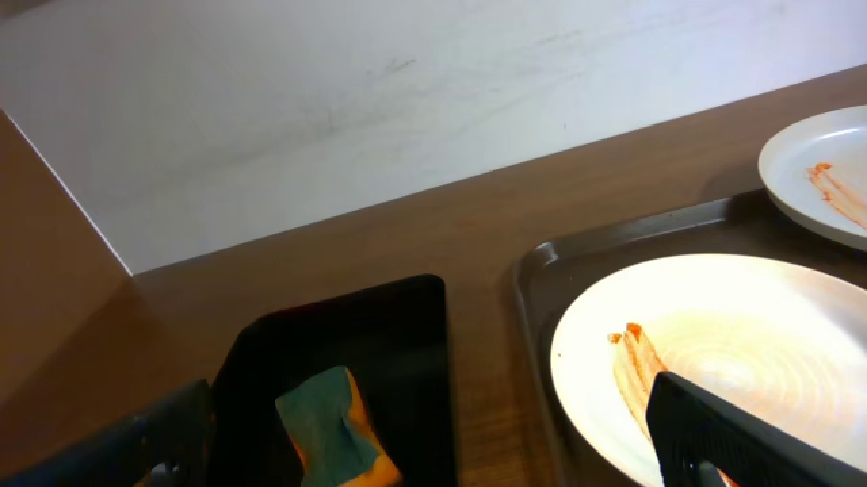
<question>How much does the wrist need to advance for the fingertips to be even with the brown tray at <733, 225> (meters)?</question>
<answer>0.27 meters.</answer>
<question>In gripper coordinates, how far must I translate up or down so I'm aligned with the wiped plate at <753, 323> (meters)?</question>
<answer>0.10 meters down.</answer>
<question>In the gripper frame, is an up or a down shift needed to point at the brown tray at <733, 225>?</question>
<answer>Down.</answer>
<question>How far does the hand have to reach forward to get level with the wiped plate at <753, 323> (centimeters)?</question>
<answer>16 centimeters.</answer>
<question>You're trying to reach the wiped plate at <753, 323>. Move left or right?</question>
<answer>Right.</answer>
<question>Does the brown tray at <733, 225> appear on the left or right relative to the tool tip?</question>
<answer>Right.</answer>
